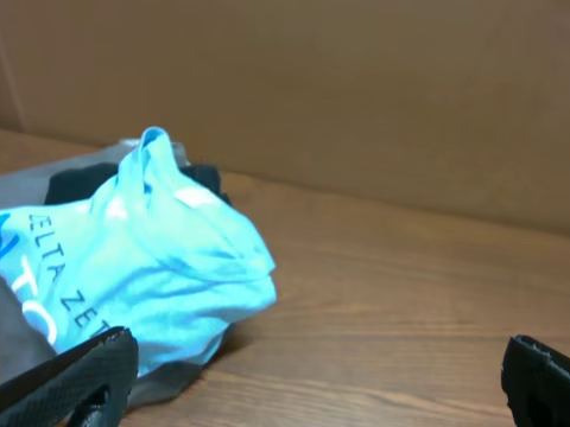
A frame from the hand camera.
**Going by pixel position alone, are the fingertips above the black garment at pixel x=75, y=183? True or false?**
False.

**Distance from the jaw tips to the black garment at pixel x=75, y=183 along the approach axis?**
Ignoring sideways offset, the black garment at pixel x=75, y=183 is ahead of the fingertips along the gripper's axis by 286 mm.

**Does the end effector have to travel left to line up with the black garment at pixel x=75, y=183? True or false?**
true

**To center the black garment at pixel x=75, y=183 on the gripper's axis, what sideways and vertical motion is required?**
The sideways and vertical offset from the gripper's axis to the black garment at pixel x=75, y=183 is 248 mm to the left and 69 mm down.

